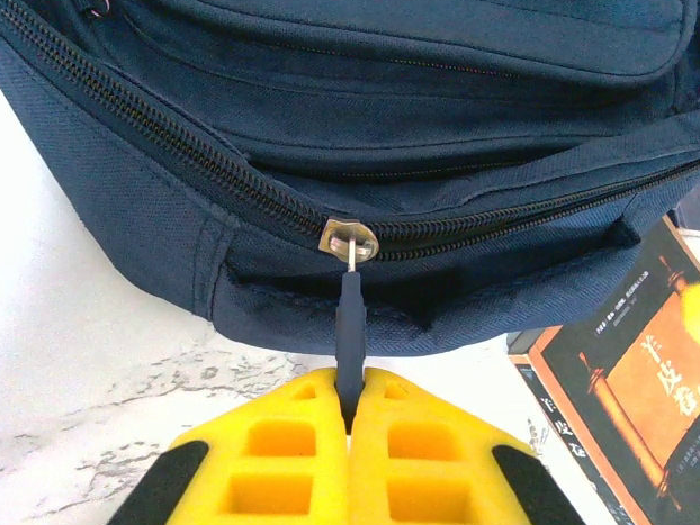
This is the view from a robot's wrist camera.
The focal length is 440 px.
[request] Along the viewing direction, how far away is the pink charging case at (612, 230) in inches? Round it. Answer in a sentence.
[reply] I don't see a pink charging case.
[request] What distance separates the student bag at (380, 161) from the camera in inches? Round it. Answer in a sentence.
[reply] Its depth is about 5 inches.
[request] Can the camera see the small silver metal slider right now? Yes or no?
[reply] yes
